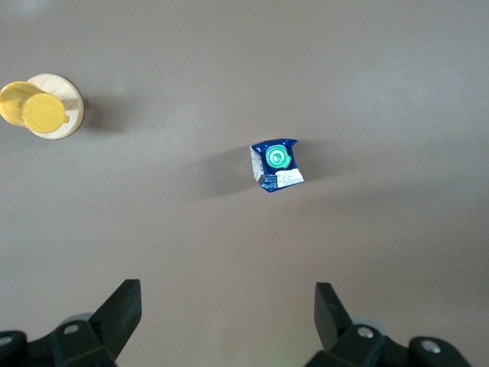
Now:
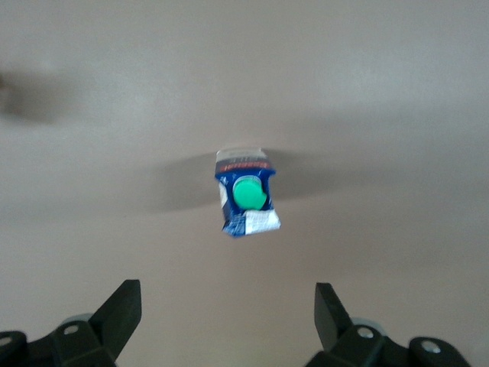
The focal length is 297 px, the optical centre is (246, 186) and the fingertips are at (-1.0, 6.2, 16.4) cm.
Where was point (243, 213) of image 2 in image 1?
[274, 173]
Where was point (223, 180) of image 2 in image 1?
[257, 149]
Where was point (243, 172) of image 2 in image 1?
[272, 143]
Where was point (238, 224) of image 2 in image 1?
[272, 181]
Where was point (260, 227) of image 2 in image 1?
[289, 182]
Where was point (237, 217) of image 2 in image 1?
[270, 176]
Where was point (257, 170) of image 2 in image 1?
[283, 141]
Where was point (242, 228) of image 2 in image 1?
[275, 185]
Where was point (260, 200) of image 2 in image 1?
[286, 160]
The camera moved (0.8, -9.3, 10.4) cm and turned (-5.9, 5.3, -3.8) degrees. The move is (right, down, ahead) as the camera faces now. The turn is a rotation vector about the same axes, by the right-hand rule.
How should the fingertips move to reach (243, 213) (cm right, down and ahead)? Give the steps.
In image 1: (274, 173)
Lens distortion: small
Without the rotation = (274, 173) rotated by (5.9, -5.3, 3.8) degrees = (248, 143)
Disparity in y = 143 - 213 = -70 px
Pixels from centre = 143 - 186 = -43 px
Depth = (focal length * move down - pixels from centre * move ahead) / disparity = (297 * (-9.3) - (-43) * 10.4) / (-70) = (-2762.1 - (-447.2)) / (-70) = -2314.9 / (-70) = 33.1 cm
Right of the camera = (x - centre x) * depth / focal length = (243 - 246) * 33.1 / 297 = -0.3 cm
Down from the camera = (y - centre y) * depth / focal length = (213 - 186) * 33.1 / 297 = 3.0 cm
Offset = (right, down, depth) - fingertips = (-0.3, 3.0, 33.1) - (-1.0, 6.2, 16.4) = (0.7, -3.2, 16.7) cm
If I closed now, would that point be between the fingertips? no
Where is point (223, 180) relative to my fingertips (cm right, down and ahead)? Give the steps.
In image 1: (257, 149)
Lens distortion: small
Without the rotation = (257, 149) rotated by (5.9, -5.3, 3.8) degrees = (233, 117)
Disparity in y = 117 - 180 = -63 px
Pixels from centre = 117 - 186 = -69 px
Depth = (focal length * move down - pixels from centre * move ahead) / disparity = (297 * (-9.3) - (-69) * 10.4) / (-63) = (-2762.1 - (-717.6)) / (-63) = -2044.5 / (-63) = 32.5 cm
Right of the camera = (x - centre x) * depth / focal length = (223 - 246) * 32.5 / 297 = -2.5 cm
Down from the camera = (y - centre y) * depth / focal length = (180 - 186) * 32.5 / 297 = -0.7 cm
Offset = (right, down, depth) - fingertips = (-2.5, -0.7, 32.5) - (-1.0, 6.2, 16.4) = (-1.5, -6.9, 16.1) cm
If I closed now, would that point be between the fingertips? no
